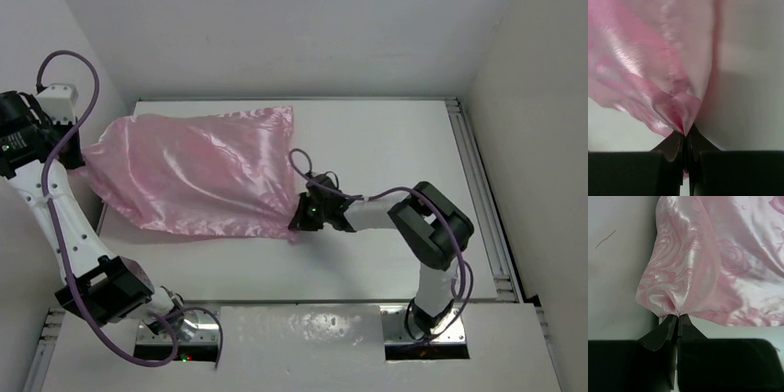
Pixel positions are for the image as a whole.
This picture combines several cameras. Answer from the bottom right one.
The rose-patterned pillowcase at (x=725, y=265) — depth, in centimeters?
approx. 34.4 cm
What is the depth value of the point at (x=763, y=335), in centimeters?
approx. 43.0 cm
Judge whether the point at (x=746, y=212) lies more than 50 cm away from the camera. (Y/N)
N
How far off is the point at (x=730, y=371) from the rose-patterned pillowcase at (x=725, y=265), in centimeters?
approx. 33.2 cm
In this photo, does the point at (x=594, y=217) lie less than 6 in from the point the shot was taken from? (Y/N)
N
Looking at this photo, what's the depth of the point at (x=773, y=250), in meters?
approx. 0.329 m
